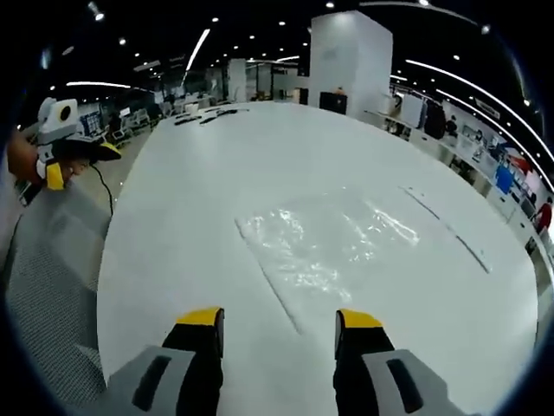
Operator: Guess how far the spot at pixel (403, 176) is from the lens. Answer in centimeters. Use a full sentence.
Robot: The spot at pixel (403, 176) lies at roughly 38.8 cm from the camera.
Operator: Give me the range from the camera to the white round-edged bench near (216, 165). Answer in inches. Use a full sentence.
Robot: The distance from the camera to the white round-edged bench near (216, 165) is 14.7 in.
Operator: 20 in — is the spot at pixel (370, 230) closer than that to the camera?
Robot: yes
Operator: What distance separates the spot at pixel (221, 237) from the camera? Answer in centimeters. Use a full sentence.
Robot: In camera coordinates, the spot at pixel (221, 237) has a depth of 22.3 cm.
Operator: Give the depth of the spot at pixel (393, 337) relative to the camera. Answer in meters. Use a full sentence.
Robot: The range from the camera to the spot at pixel (393, 337) is 0.129 m.
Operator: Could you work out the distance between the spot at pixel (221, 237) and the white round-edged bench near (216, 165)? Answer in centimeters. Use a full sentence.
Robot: The 3D distance between the spot at pixel (221, 237) and the white round-edged bench near (216, 165) comes to 21.9 cm.
